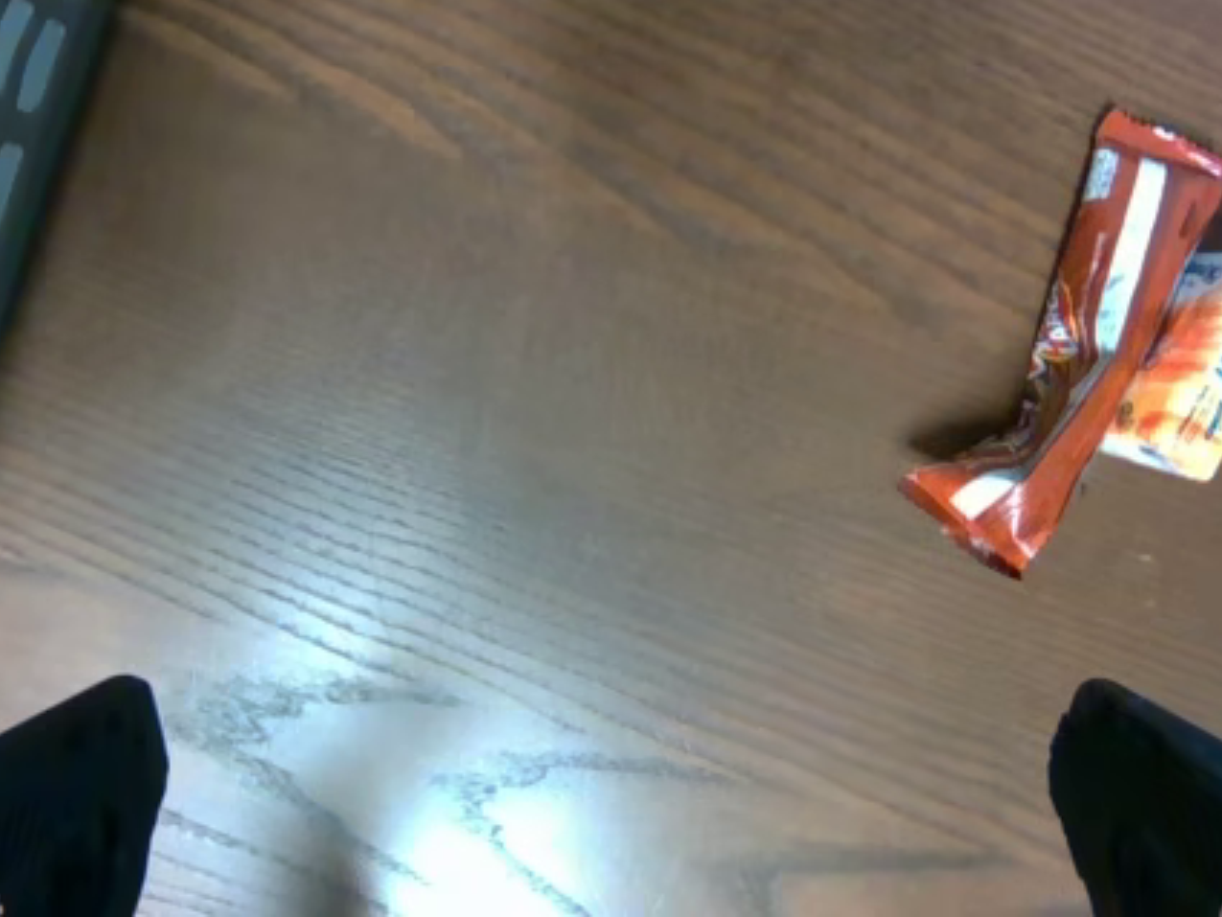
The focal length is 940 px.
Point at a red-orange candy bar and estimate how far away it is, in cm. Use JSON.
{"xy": [996, 495], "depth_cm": 31.2}
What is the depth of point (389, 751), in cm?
34.0
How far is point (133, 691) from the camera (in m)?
0.09
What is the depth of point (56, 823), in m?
0.08
